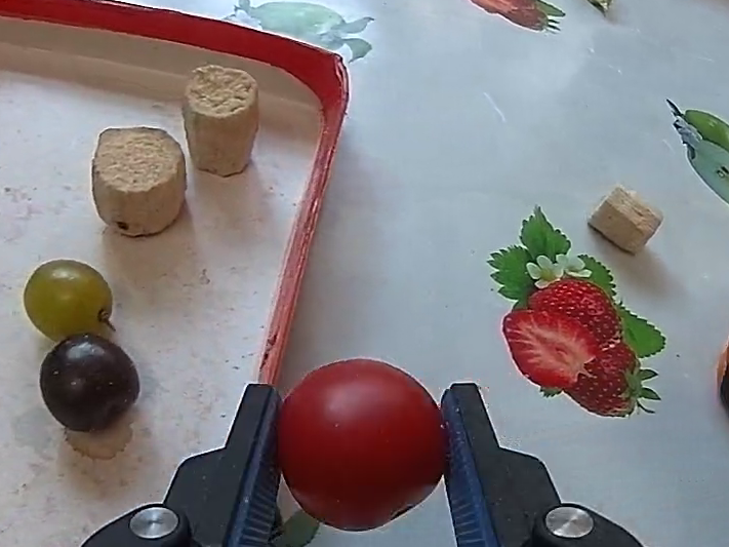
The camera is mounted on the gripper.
- Someone wants to drag the dark plum to the red tomato at pixel [361, 444]. Do they drag it right or left in the picture?
- Right.
- Work out the camera-relative left/right, up/down and forward/back move that takes the red tomato at pixel [361, 444] to the spot where the green grape at pixel [66, 298] is. Roughly is fine.
- 85 mm to the left, 18 mm up, 65 mm forward.
- Is the red tomato at pixel [361, 444] narrow enough relative to a 20 mm gripper opening? Yes or no?
- No.
